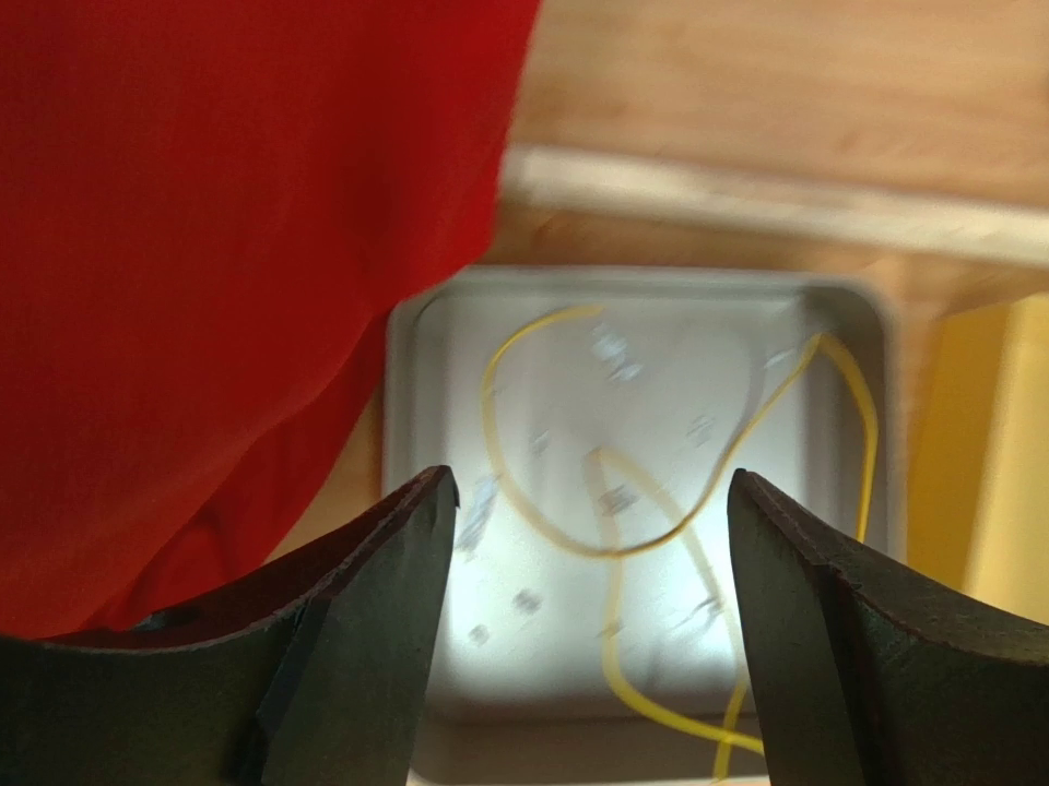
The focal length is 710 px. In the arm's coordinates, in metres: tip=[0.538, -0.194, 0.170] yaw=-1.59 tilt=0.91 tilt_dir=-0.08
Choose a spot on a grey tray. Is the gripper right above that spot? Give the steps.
Grey tray: pixel (640, 282)
Going straight down, the gripper lands at: (565, 456)
Gap right in the picture ≈ 0.027 m
Gap up in the picture ≈ 0.068 m
Picture right, in the arm's axes = (cos(yaw), sin(yaw)) = (cos(-1.59), sin(-1.59)) = (-0.019, -1.000)
Picture up, in the arm's axes = (-sin(yaw), cos(yaw)) = (1.000, -0.019)
Move = gap right × picture right + gap up × picture up = 0.027 × (-0.019, -1.000) + 0.068 × (1.000, -0.019) = (0.067, -0.028) m
Target = tip + move = (0.538, -0.194) + (0.067, -0.028) = (0.605, -0.222) m
Length of the move = √(0.067² + (-0.028)²) = 0.073 m
Lined up (within 0.02 m)? 0.073 ≥ 0.02, so no
